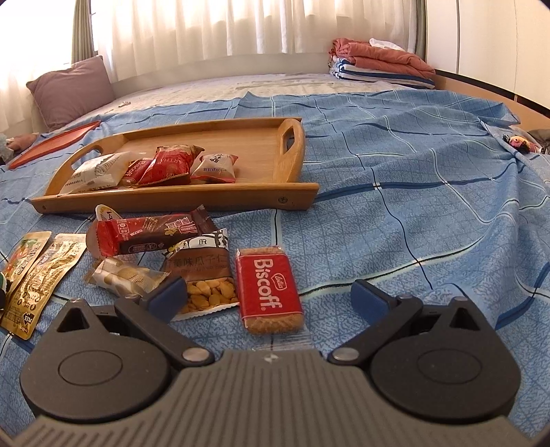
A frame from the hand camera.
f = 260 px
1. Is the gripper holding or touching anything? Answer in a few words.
It doesn't appear to be holding anything.
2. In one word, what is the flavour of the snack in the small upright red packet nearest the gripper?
Unknown
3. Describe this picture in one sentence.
A black gripper is over a bed with a rumpled blue cover, where several snack packets lie in front of a wooden tray holding more packets.
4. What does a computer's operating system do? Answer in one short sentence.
It manages the computer's hardware and lets other programs run.
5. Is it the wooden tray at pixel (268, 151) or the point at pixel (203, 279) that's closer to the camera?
That would be the point at pixel (203, 279).
